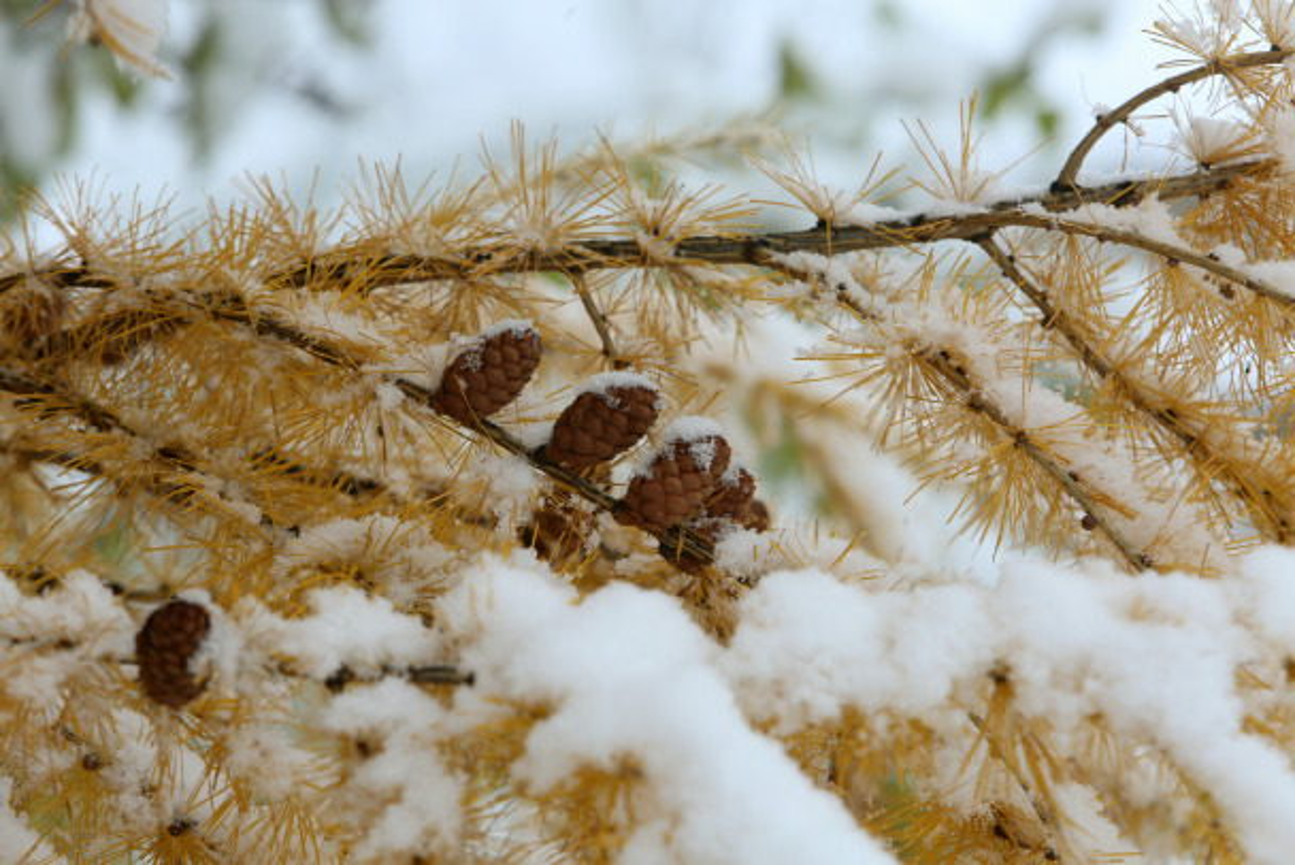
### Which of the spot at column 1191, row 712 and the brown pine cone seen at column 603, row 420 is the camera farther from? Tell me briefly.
That would be the brown pine cone seen at column 603, row 420.

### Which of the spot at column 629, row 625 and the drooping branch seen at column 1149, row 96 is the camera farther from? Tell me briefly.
That would be the drooping branch seen at column 1149, row 96.

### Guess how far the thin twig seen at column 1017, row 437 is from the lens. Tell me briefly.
329 mm, roughly.

